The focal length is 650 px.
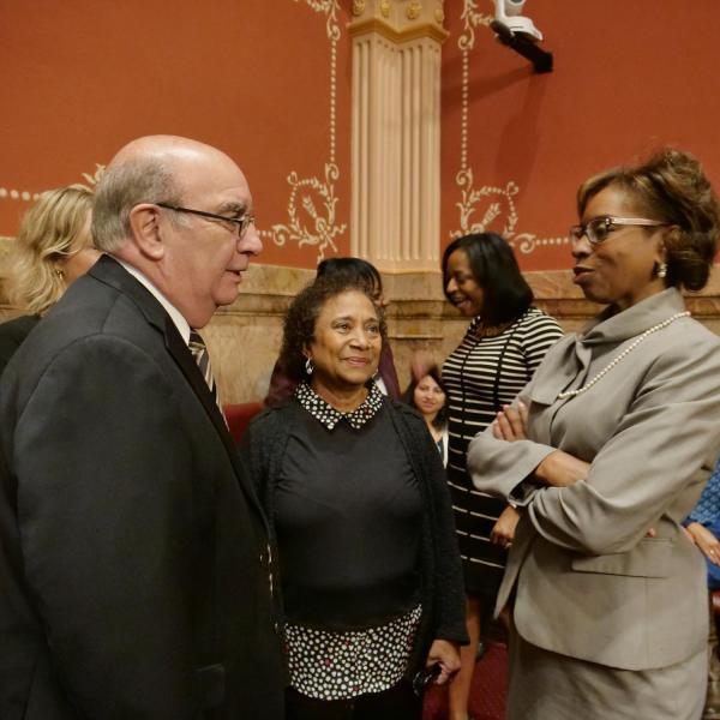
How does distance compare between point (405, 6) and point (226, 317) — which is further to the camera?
point (405, 6)

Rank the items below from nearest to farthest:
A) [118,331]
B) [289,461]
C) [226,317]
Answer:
[118,331] → [289,461] → [226,317]

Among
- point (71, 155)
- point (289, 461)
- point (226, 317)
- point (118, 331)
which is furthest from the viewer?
point (226, 317)

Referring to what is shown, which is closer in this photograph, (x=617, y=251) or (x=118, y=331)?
(x=118, y=331)

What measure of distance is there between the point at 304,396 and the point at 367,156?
7.61 ft

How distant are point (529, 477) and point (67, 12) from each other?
231 centimetres

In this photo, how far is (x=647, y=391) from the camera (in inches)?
48.6

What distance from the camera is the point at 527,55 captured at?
3.30 metres

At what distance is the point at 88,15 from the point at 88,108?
345mm

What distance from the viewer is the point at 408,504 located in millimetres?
1614

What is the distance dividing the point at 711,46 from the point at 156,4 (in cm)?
248

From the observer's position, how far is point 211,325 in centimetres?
292

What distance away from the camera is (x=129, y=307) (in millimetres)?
873

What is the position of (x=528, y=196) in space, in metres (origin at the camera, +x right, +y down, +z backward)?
(0.92, -0.89, -3.54)

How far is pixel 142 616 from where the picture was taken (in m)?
0.78

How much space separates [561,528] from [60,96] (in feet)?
7.38

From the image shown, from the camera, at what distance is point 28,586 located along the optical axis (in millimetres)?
845

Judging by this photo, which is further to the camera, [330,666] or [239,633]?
[330,666]

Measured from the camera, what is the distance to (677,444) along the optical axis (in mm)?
1178

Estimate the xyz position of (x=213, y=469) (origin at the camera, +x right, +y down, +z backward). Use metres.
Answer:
(-0.20, 0.15, -0.90)

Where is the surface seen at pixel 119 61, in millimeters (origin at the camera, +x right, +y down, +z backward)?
(-941, -1167, -2537)

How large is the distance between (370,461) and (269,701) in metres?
0.69

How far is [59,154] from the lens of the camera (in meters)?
2.37
